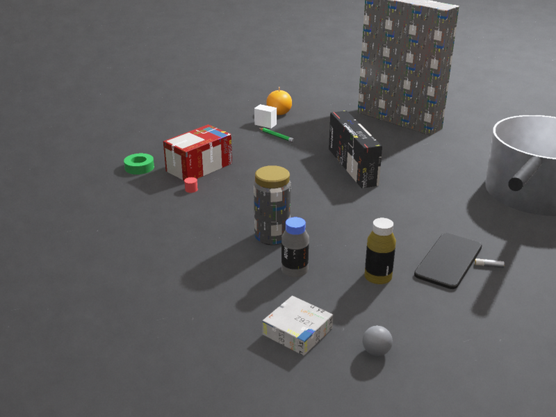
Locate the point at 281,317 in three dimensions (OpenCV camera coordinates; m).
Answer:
(0.005, 0.151, 0.922)

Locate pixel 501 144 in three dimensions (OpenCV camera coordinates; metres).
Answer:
(0.407, -0.117, 1.216)

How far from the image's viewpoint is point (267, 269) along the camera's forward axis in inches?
42.00

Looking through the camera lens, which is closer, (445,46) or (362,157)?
(362,157)

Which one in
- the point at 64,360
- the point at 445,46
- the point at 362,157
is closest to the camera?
the point at 64,360

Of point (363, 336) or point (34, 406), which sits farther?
point (363, 336)

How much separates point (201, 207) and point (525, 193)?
1.932 feet

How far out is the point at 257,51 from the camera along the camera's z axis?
2.067m

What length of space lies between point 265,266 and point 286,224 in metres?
0.095

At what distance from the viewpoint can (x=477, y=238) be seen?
1.148 metres

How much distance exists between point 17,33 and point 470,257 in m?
1.784

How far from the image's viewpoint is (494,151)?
1245 millimetres

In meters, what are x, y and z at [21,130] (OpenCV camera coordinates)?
(-0.592, -0.180, 1.539)

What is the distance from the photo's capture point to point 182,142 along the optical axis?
4.330 feet

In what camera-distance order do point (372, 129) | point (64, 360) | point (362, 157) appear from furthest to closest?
point (372, 129) > point (362, 157) > point (64, 360)

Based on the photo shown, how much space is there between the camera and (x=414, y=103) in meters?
1.513

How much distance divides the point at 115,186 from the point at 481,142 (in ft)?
2.623

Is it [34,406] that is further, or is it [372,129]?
[372,129]

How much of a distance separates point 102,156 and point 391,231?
70.5cm

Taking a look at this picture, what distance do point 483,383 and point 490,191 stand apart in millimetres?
519

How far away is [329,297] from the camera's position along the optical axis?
1005 mm

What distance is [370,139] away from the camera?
1.291m

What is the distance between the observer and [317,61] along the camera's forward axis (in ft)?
6.493
